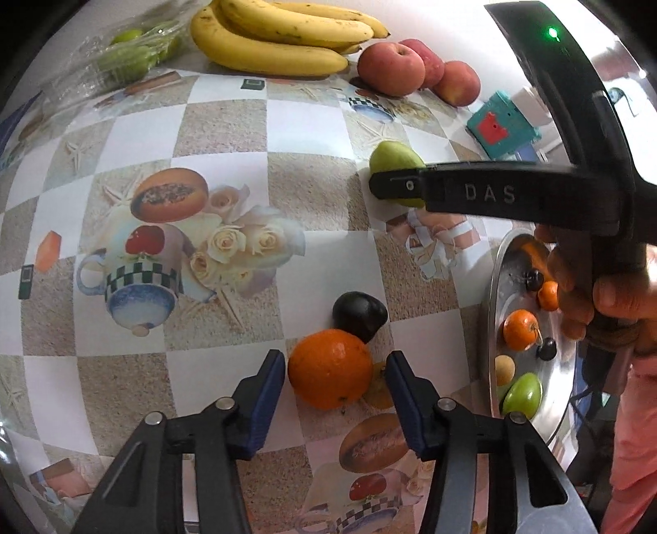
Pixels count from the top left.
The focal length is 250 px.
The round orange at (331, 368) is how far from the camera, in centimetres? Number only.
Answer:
10.2
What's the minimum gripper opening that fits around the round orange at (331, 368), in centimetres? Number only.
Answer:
3.8
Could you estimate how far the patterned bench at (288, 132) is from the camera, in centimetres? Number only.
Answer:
16.0
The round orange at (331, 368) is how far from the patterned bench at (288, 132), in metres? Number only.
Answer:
0.164
